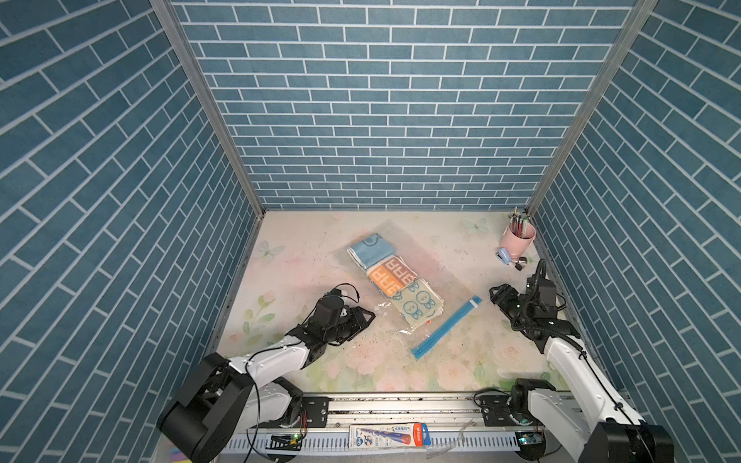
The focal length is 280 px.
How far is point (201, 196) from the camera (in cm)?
87.8
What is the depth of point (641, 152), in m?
0.740
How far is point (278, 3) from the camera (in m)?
0.716
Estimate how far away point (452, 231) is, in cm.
117.6
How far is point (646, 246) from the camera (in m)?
0.715
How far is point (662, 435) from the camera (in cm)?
40.1
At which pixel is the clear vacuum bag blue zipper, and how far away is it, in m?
(422, 298), 0.947 m
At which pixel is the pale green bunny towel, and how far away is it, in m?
(418, 303), 0.935 m
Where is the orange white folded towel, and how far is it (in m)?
(390, 277), 0.976 m
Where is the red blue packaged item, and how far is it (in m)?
(401, 435), 0.707 m
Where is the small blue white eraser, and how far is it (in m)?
(503, 254), 1.052 m
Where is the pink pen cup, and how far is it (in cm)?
(517, 239), 100.8 cm
